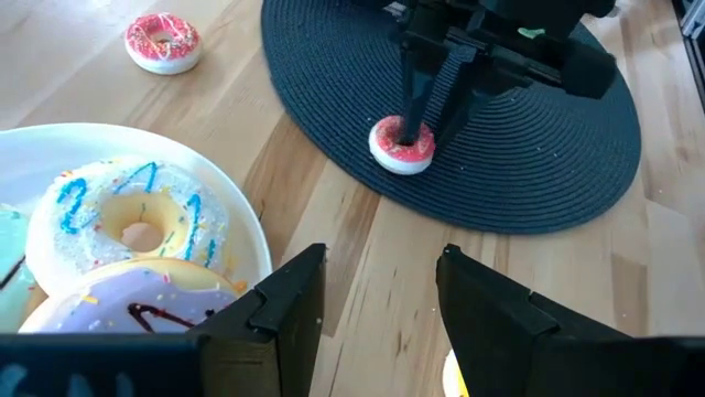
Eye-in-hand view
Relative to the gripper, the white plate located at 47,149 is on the left.
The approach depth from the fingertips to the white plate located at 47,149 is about 0.097 meters.
